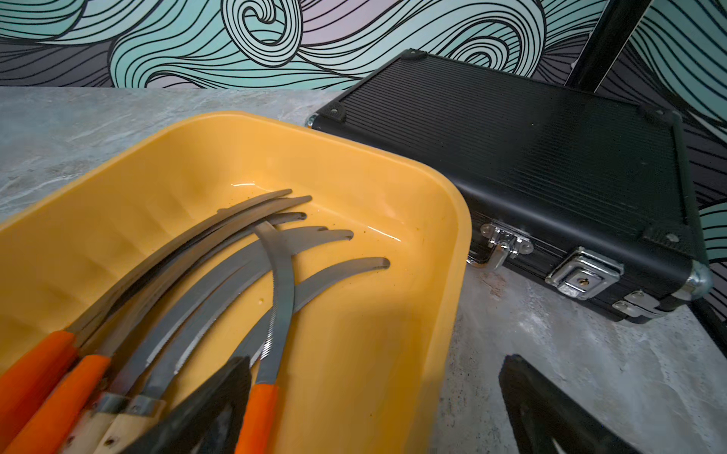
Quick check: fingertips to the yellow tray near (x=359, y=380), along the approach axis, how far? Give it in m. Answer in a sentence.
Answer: Along the gripper's pointing direction, the yellow tray near (x=359, y=380) lies ahead of the fingertips by 0.039 m.
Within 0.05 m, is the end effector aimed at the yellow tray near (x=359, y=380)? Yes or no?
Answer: no
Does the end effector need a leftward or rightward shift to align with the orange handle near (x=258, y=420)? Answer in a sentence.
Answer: With respect to the fingers, the orange handle near (x=258, y=420) is located on the left.
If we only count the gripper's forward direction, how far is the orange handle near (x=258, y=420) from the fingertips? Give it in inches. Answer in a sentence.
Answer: Measured along the approach axis, the fingertips are short of the orange handle near (x=258, y=420) by 0.7 in.
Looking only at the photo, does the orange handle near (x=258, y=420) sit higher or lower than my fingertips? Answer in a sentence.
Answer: The orange handle near (x=258, y=420) is lower in the photo.
